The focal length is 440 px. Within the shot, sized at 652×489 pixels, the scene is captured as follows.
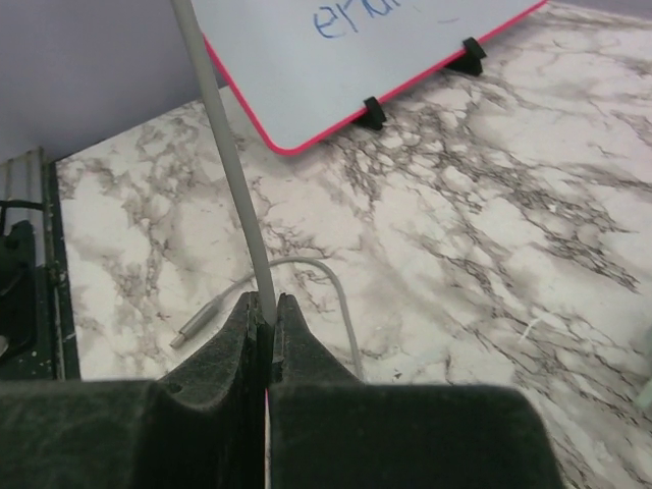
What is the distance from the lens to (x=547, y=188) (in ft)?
1.29

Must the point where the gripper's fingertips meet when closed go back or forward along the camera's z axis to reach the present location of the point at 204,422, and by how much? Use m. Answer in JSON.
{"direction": "back", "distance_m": 0.104}

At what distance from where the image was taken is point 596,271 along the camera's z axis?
328 mm

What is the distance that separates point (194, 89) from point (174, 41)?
75 mm

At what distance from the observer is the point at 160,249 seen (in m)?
0.43

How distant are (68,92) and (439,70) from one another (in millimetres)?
512

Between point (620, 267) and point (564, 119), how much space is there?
19.0 centimetres

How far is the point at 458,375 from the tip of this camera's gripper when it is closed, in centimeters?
18.9

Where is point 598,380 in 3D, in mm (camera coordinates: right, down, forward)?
(163, 82, 276)

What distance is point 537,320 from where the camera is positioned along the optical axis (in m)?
0.31

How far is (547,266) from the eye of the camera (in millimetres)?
338

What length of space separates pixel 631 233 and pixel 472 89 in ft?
0.83

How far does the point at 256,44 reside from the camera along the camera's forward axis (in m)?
0.45

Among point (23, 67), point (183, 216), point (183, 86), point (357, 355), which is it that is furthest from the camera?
point (183, 86)

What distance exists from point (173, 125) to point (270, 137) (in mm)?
220

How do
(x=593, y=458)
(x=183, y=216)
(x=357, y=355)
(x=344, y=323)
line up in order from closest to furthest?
(x=593, y=458) < (x=357, y=355) < (x=344, y=323) < (x=183, y=216)

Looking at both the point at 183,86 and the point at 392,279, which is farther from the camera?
the point at 183,86

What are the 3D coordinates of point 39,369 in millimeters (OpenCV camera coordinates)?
(-240, 105, 348)

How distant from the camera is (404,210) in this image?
40.4 cm

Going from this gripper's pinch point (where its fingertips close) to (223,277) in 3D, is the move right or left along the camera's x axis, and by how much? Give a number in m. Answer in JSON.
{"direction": "left", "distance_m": 0.073}

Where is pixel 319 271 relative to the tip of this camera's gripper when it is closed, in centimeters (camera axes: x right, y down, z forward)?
(1.2, 0.3, 22.4)

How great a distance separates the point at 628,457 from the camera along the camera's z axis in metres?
0.25

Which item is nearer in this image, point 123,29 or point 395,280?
point 395,280

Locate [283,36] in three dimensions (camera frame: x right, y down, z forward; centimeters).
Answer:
(-4.5, -22.0, 46.4)

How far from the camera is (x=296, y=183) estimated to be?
458mm

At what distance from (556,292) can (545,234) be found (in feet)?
0.18

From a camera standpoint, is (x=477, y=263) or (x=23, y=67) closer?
(x=477, y=263)
